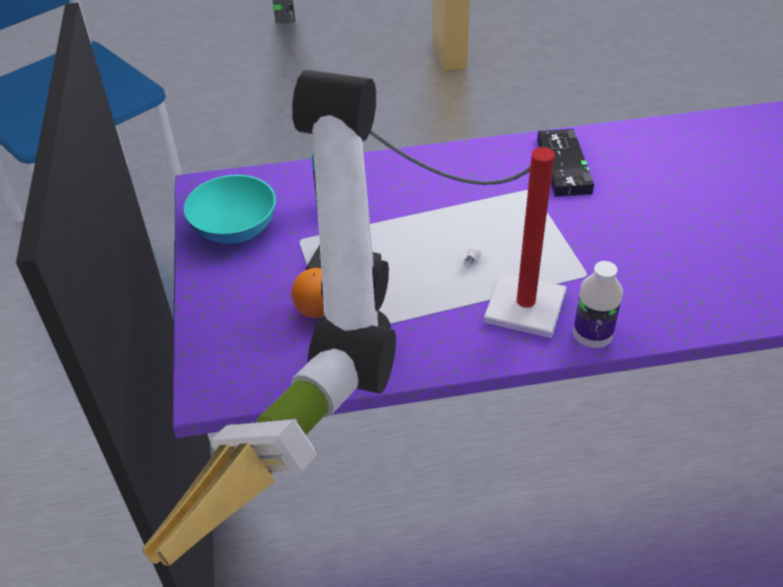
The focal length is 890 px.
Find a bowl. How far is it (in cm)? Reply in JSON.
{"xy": [230, 208], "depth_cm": 151.4}
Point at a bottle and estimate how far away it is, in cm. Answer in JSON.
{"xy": [598, 306], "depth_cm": 122.4}
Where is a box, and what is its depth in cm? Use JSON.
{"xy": [567, 162], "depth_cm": 155.2}
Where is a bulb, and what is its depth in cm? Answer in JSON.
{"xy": [472, 255], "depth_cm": 139.8}
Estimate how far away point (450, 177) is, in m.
1.211
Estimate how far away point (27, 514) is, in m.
2.060
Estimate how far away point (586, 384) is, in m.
2.278
